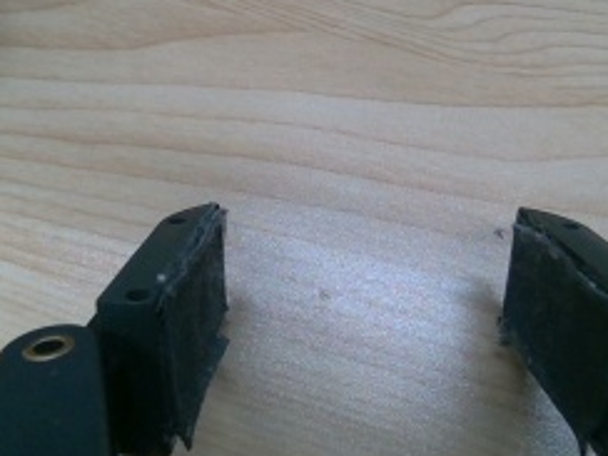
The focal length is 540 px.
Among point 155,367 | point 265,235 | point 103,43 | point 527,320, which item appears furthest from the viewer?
point 103,43

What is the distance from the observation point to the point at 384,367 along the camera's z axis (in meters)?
0.101

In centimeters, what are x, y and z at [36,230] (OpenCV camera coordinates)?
(-5.7, 0.1, 11.8)

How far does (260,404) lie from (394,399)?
0.025m

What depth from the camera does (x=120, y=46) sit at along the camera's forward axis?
14.4 centimetres

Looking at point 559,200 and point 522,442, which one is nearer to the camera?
point 522,442

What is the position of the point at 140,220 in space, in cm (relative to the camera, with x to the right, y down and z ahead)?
(-3.5, -0.2, 11.8)

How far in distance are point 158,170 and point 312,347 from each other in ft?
0.178

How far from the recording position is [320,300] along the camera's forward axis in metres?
0.108

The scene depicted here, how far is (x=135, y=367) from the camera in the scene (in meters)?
0.064

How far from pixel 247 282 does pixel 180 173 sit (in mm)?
32

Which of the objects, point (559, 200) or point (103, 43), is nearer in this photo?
point (559, 200)

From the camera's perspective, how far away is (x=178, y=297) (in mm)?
68

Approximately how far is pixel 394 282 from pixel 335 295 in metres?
0.013

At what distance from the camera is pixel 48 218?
0.390 ft

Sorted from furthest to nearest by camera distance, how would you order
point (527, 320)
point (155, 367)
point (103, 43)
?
point (103, 43)
point (527, 320)
point (155, 367)

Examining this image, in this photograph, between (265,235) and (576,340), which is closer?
(576,340)

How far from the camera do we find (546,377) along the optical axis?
0.080 meters

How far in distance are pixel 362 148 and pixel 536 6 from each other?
0.072 m

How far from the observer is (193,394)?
7.3 centimetres

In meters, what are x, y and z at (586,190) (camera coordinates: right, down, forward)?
(0.064, -0.008, 0.120)

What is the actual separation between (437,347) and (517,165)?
1.92 inches

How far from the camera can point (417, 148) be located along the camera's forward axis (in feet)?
0.415
